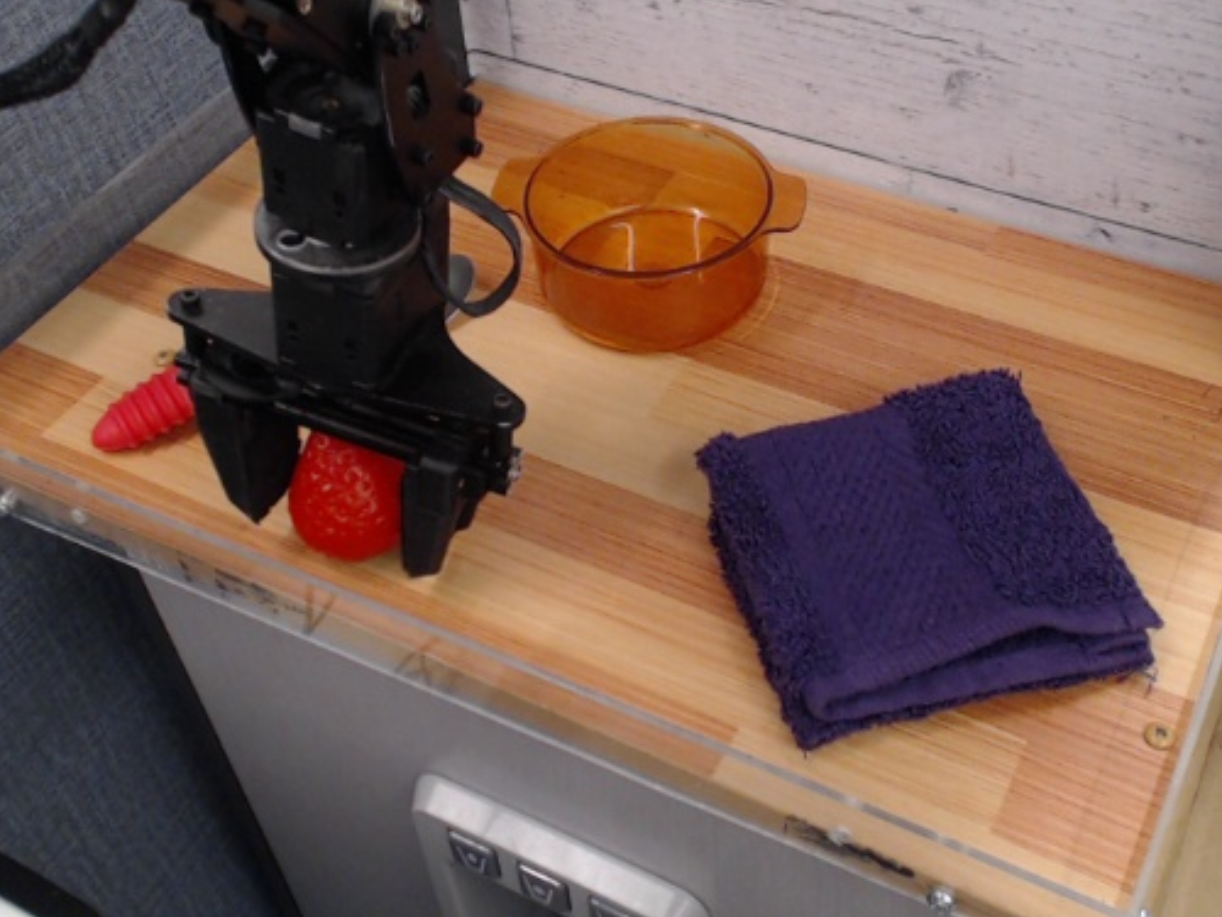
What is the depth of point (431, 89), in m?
0.34
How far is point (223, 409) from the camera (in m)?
0.40
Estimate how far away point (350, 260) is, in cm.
35.4
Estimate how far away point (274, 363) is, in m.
0.39
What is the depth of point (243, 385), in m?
0.41
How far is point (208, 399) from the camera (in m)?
0.40
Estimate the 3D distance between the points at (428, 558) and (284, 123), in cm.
13.4
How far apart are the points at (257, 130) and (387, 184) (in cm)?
3.4
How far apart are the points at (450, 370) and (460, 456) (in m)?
0.02
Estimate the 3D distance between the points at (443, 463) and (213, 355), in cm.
7.2
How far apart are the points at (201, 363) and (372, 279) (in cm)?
8.3
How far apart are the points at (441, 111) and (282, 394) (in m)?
0.10
